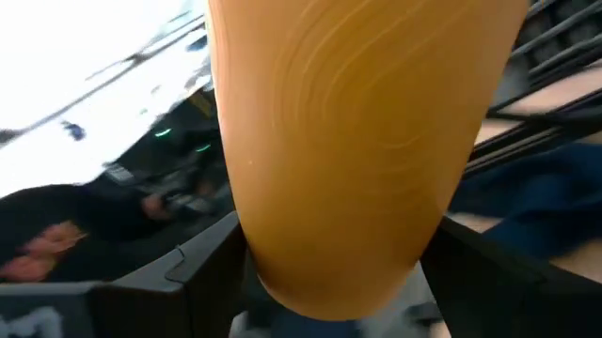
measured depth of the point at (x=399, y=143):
60 millimetres
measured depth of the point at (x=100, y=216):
697 millimetres
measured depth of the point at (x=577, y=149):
390 millimetres
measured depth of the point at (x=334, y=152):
62 millimetres
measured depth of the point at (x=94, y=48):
2551 millimetres
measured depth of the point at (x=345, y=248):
77 millimetres
